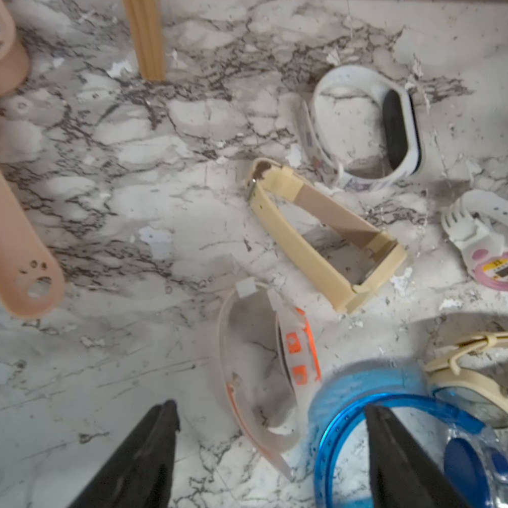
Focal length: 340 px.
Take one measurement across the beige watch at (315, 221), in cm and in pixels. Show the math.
Real size: about 7.9 cm
Endpoints: (257, 159), (378, 288)
Size in the image = sqrt((378 - 257)^2 + (288 - 159)^2) = 177 px
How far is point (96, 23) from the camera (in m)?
0.186
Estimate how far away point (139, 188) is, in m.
0.169
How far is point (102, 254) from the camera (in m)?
0.159
